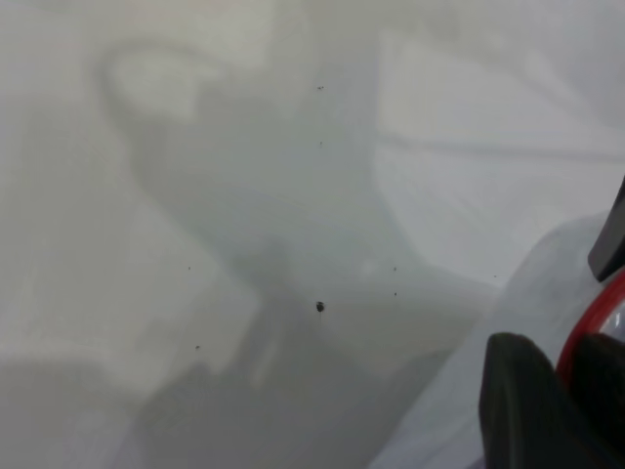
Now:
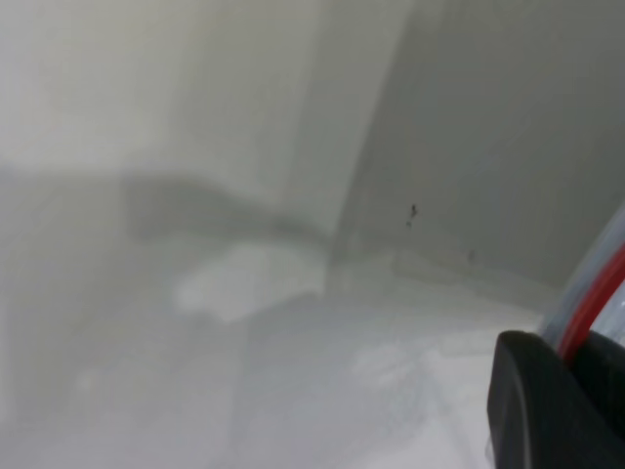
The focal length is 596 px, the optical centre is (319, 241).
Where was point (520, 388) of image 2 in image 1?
on the gripper
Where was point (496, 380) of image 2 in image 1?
on the gripper
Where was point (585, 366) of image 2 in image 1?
on the gripper
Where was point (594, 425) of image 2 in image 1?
on the gripper
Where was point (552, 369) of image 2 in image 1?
on the gripper
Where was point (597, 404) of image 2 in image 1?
on the gripper
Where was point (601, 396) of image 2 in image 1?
on the gripper
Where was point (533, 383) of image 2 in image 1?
on the gripper
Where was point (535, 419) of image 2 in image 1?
on the gripper
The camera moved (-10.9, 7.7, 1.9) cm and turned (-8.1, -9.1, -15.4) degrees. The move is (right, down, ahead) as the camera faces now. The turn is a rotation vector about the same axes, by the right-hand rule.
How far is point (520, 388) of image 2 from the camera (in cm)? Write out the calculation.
Same point in image 1: it moves with the camera, so can't triangulate
Depth by eye ≈ 10.5 cm
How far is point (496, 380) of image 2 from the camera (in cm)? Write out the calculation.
Same point in image 1: it moves with the camera, so can't triangulate
Depth by eye ≈ 12.5 cm
